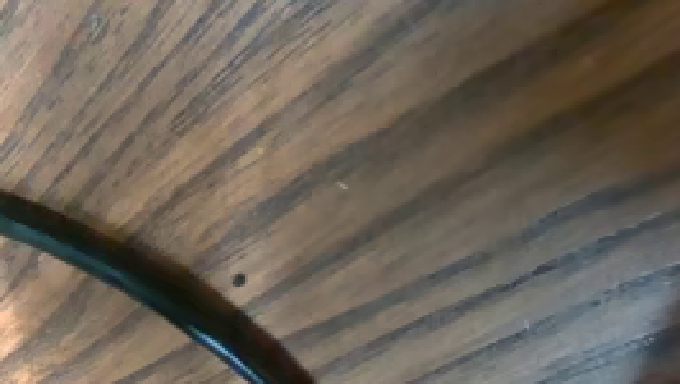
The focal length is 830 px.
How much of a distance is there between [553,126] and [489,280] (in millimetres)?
20

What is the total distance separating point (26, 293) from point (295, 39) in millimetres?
63

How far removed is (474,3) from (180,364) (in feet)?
0.221

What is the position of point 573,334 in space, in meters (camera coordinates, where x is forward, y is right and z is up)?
(0.100, 0.027, -0.017)

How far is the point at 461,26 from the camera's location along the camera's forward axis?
0.289ft

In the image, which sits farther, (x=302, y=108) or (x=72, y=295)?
(x=72, y=295)

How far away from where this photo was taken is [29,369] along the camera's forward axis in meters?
0.132

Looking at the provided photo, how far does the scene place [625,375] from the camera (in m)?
0.101

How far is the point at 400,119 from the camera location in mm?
94

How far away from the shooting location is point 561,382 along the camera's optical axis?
0.341ft

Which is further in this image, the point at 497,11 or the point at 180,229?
the point at 180,229

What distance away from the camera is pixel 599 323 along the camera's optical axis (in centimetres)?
9.9

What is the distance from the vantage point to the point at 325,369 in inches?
4.47

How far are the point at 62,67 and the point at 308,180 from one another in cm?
3.5

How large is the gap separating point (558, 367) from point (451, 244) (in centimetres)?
2.0

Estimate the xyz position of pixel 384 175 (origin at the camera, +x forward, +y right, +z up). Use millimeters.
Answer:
(98, 5, 2)

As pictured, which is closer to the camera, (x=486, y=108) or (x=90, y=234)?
(x=486, y=108)

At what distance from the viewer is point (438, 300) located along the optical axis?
10.4 centimetres

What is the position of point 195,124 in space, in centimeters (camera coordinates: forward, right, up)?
(10.2, -1.8, 0.8)

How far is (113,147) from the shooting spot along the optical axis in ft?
0.350

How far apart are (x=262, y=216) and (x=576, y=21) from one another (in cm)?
4.3
